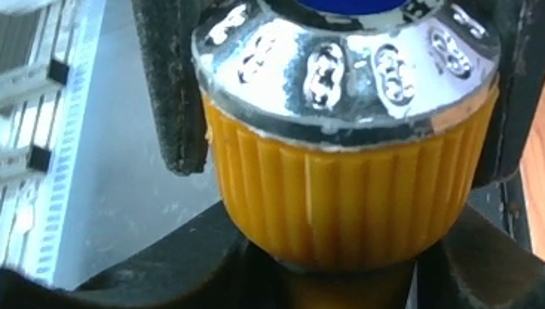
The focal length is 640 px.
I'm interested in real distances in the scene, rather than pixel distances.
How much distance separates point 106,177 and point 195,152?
637 millimetres

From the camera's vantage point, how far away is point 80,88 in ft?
2.58

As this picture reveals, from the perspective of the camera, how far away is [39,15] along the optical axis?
0.90 meters

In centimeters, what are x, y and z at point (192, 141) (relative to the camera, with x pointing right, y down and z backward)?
(-1.1, -0.2, -9.2)

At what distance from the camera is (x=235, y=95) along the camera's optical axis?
72 mm

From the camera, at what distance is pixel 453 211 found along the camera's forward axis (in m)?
0.08

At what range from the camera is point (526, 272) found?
0.07m

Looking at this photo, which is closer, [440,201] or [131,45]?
[440,201]

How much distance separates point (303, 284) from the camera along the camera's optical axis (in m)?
0.09

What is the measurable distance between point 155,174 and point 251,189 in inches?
23.55

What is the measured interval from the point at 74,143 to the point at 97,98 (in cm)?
5.5

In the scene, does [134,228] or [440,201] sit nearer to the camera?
[440,201]

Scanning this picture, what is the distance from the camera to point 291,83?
7.0 cm

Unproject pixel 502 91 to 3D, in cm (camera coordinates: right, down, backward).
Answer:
(3.2, -0.8, -8.4)

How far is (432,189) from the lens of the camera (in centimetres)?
7.6

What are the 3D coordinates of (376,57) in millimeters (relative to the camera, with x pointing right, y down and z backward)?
(12, -11, -69)

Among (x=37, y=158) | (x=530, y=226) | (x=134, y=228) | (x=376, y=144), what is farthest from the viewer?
(x=37, y=158)

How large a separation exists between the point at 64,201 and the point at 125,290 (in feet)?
2.27

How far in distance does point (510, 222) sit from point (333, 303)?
38.3 cm

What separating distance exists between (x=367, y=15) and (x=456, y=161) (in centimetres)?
2.1

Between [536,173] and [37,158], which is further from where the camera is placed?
[37,158]

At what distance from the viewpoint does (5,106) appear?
2.794ft

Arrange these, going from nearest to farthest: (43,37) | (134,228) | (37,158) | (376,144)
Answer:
(376,144), (134,228), (37,158), (43,37)
